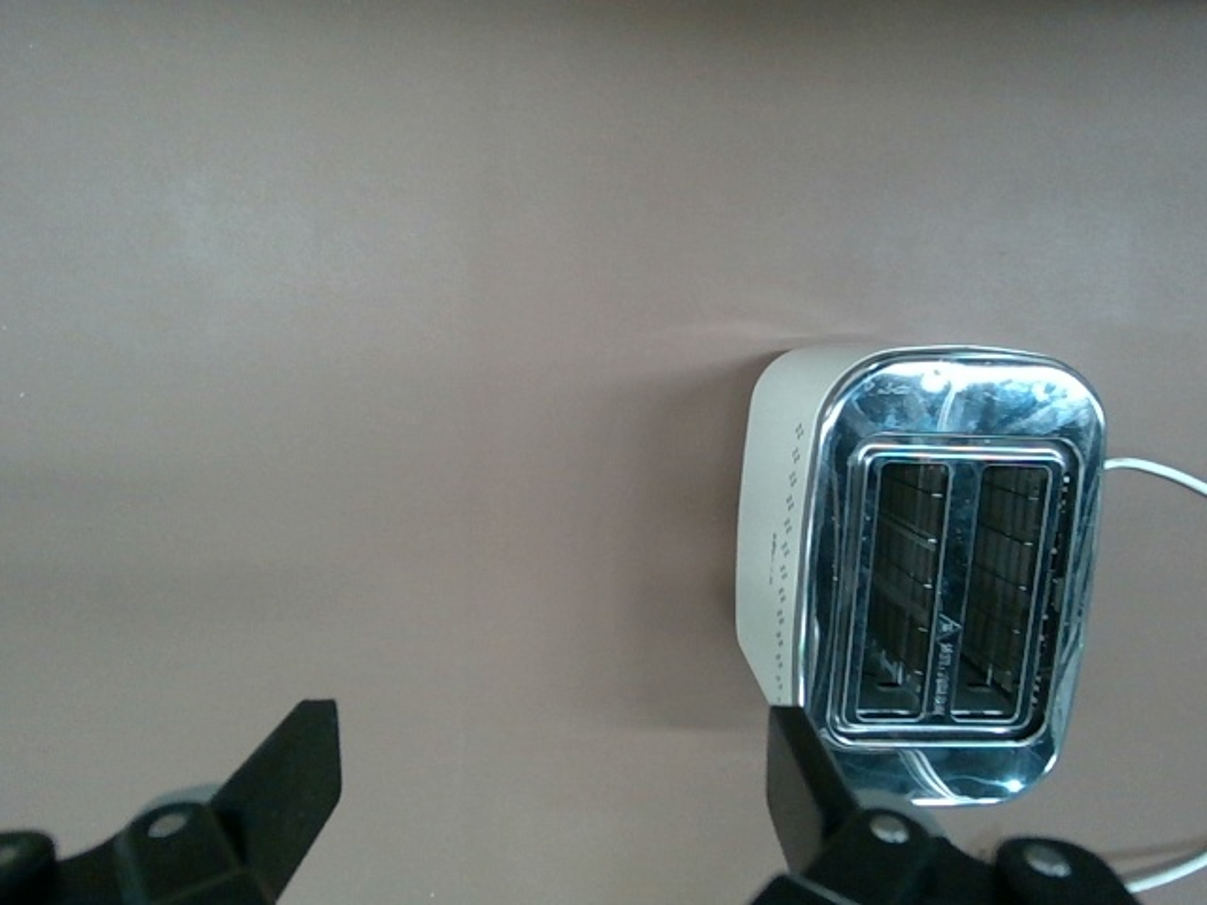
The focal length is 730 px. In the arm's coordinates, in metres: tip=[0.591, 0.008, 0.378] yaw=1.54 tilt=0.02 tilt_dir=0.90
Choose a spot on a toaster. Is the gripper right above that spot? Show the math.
Toaster: pixel (945, 564)
Going straight down, the gripper lands at: (578, 468)
Gap right in the image ≈ 0.192 m
Gap up in the image ≈ -0.028 m
Image right, in the arm's axes = (cos(yaw), sin(yaw)) = (cos(1.54), sin(1.54)) = (0.031, 1.000)
Image up, in the arm's axes = (-sin(yaw), cos(yaw)) = (-1.000, 0.031)
Move = gap right * image right + gap up * image up = 0.192 * (0.031, 1.000) + (-0.028) * (-1.000, 0.031) = (0.034, 0.191) m
New position = tip + move = (0.591, 0.008) + (0.034, 0.191) = (0.625, 0.199) m
Length of the move = sqrt(0.034^2 + 0.191^2) = 0.194 m
Lined up (within 0.02 m)? 0.194 >= 0.02, so no
